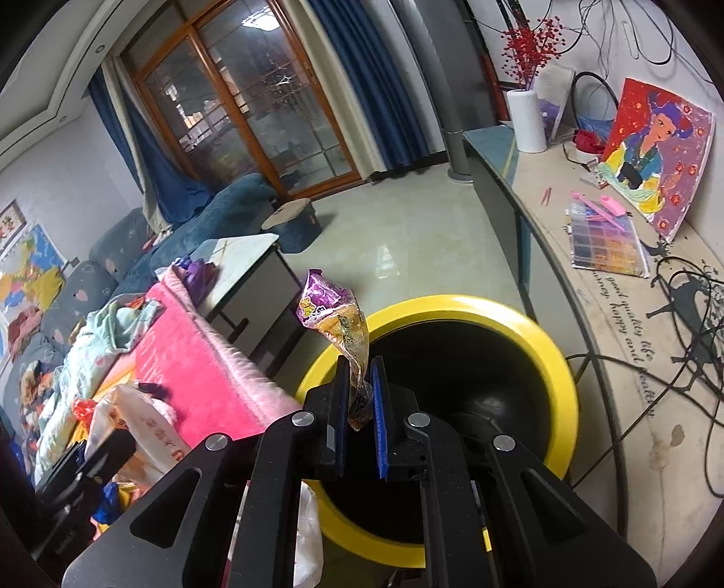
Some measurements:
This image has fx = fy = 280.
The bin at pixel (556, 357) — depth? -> roughly 19 centimeters
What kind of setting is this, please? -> A cluttered living room
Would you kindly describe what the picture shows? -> A gripper holds a crumpled, colourful wrapper over a black bin with a yellow rim in a room with a sofa, a pink-covered surface and a long counter.
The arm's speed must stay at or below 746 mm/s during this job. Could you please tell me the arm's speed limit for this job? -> The arm's speed limit is 746 mm/s.
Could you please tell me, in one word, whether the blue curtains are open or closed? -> Open
